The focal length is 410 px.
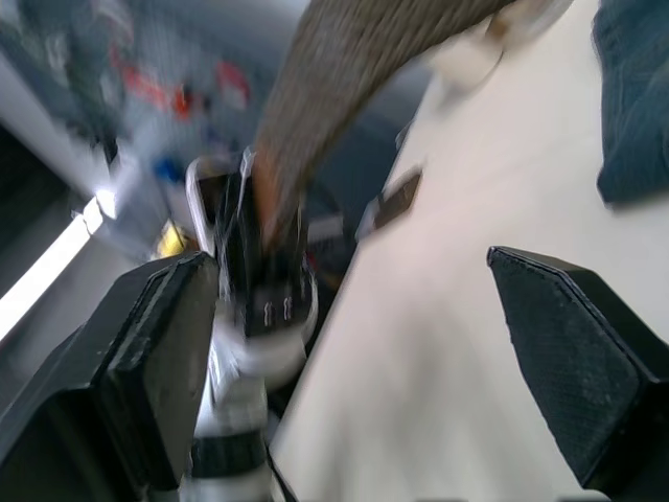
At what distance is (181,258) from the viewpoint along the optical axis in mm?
85

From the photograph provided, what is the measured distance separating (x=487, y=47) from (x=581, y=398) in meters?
0.549

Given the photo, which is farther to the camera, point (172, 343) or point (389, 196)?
point (389, 196)

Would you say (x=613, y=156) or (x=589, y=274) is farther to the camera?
(x=613, y=156)

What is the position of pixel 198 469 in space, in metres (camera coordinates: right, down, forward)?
(-0.094, 0.155, 0.280)

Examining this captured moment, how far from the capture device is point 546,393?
3.18 inches

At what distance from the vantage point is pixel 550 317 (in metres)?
0.076

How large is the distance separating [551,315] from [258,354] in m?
0.190

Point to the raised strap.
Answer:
(355,53)

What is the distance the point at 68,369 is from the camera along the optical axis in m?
0.056

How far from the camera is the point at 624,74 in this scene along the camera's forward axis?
28.9cm

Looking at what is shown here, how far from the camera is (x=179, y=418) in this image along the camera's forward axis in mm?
69

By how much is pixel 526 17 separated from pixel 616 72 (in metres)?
0.207

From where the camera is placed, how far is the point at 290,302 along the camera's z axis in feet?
0.710

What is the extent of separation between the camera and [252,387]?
0.901 feet

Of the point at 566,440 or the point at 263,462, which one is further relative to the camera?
the point at 263,462

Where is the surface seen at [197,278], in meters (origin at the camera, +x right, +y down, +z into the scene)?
(-0.027, 0.007, 0.082)

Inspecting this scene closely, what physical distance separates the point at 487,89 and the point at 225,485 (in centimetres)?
51.5
